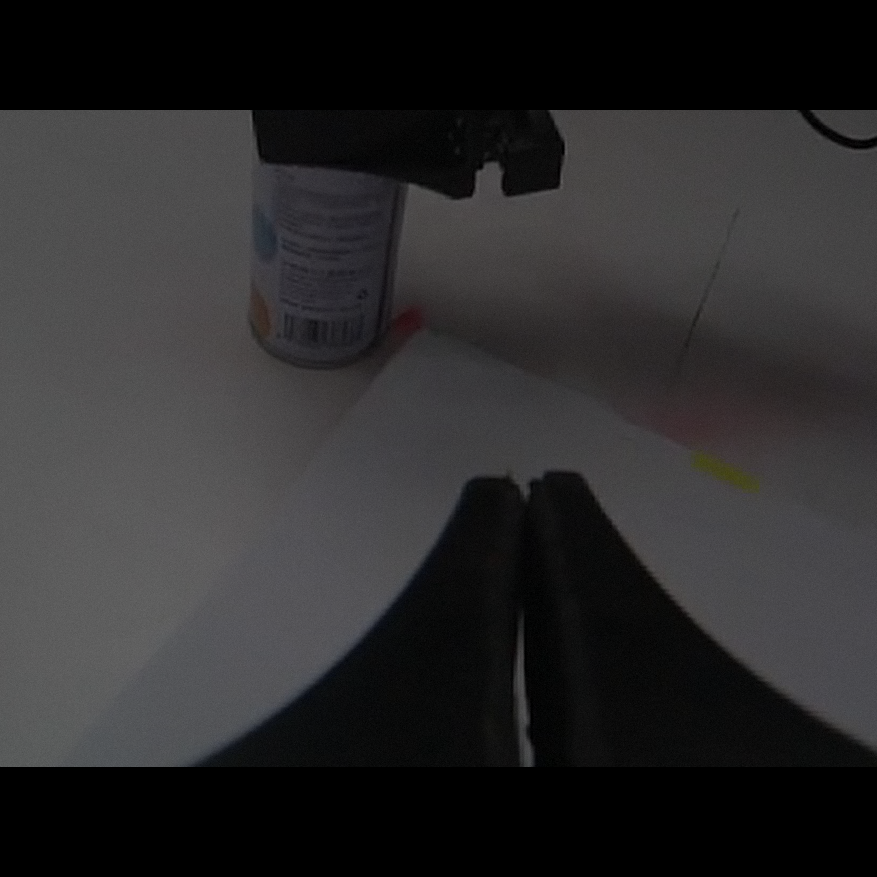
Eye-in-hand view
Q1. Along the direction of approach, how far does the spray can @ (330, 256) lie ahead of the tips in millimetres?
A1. 279 mm

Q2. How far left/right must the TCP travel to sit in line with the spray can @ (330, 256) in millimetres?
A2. left by 72 mm

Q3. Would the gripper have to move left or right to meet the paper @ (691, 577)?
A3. right

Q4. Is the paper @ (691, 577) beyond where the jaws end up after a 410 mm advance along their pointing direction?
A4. no

